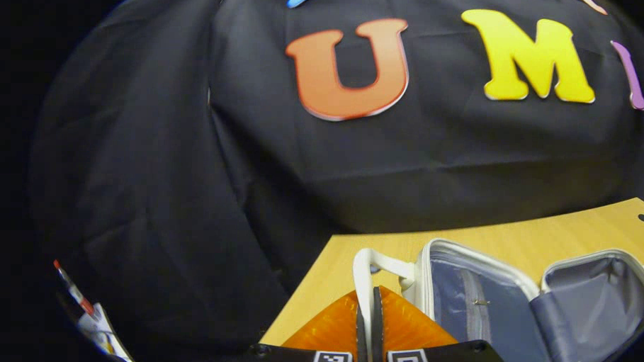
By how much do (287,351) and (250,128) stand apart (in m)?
0.612

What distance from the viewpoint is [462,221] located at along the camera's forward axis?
48.2 centimetres

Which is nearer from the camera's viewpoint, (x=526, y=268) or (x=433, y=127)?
(x=526, y=268)

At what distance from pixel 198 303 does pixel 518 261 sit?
2.767 ft

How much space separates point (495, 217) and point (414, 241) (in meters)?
0.232

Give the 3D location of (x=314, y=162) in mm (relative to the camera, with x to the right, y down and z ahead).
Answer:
(-21, -53, 574)

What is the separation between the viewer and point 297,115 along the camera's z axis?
55.5 cm

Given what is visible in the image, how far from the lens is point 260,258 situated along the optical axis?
670mm

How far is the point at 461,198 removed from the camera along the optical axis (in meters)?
0.466

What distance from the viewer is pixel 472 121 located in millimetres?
407

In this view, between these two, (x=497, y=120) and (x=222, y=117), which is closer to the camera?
(x=497, y=120)

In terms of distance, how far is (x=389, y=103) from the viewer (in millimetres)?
470

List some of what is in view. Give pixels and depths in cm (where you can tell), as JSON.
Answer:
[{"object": "wooden table", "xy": [557, 236], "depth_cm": 30.9}, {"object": "suitcase handle", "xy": [363, 275]}]

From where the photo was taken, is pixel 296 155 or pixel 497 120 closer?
pixel 497 120

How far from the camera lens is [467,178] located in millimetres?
446

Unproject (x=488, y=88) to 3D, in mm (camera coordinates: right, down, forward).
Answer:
(355, -252, 369)

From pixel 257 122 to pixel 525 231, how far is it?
2.565 ft

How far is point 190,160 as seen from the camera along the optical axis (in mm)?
564
